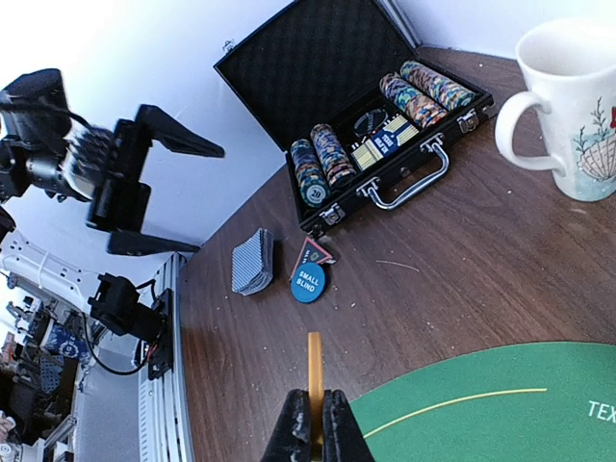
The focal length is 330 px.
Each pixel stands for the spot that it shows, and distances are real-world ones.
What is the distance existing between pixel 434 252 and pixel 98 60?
633mm

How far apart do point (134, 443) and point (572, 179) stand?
0.695 meters

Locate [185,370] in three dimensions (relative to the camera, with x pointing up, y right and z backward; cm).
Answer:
(-22.0, -19.8, -45.1)

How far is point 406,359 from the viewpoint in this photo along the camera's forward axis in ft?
0.864

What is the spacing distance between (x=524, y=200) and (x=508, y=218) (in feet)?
0.082

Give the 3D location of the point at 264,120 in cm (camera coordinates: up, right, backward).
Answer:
(19.3, -8.6, -56.0)

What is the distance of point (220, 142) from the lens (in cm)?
63.1

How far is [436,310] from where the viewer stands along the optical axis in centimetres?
27.4

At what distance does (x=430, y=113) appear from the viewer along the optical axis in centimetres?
37.1

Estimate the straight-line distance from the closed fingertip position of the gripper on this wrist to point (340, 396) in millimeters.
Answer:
13

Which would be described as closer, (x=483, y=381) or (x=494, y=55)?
(x=483, y=381)

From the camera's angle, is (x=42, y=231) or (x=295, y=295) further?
(x=42, y=231)

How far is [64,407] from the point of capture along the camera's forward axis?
7.039 ft

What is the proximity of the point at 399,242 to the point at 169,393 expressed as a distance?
1.350ft

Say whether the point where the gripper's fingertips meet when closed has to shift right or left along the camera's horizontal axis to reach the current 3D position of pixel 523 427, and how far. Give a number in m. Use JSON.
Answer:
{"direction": "right", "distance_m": 0.147}

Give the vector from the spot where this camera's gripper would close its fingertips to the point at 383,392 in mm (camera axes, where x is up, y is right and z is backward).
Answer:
(-87, 60, -164)

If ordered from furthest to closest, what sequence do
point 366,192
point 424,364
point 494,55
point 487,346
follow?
point 494,55 → point 366,192 → point 424,364 → point 487,346

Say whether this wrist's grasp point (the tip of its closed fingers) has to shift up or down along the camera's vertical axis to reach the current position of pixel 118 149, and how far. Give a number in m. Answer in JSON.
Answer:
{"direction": "up", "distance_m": 0.123}

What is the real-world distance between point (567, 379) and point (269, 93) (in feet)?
1.864

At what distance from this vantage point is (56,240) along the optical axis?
0.602 m

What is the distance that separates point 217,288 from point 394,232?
1.031ft

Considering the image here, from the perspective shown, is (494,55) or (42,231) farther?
(42,231)

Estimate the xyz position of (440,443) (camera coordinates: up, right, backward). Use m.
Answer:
(-0.163, 0.097, -0.199)

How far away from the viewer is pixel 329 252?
0.403 meters

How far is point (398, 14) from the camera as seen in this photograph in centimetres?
56.1

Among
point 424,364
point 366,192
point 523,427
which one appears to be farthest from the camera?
point 366,192

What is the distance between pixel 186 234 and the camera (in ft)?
2.324
